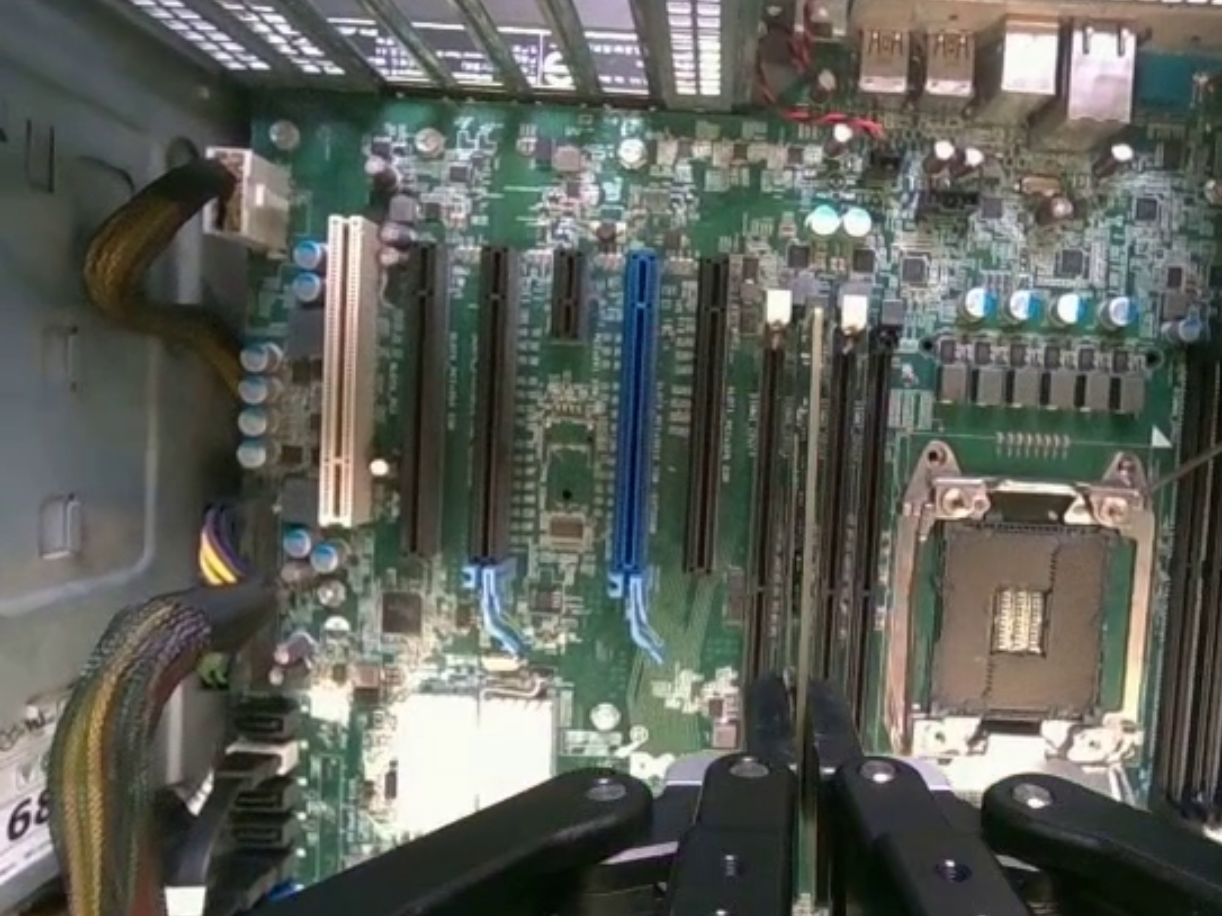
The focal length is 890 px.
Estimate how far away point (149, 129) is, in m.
0.218
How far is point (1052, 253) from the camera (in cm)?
25.4
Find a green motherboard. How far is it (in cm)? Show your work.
Position in the image: (838, 325)
Opposite edges: (253, 489), (1179, 445)
Size in pixels = √((1179 - 253)² + (489 - 445)²) = 927 px
Actual size ≈ 27.0 cm
Distance from the camera = focal length × actual size / size in pixels = 890 × 27.0 / 927 = 25.9 cm
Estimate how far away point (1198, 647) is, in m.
0.261
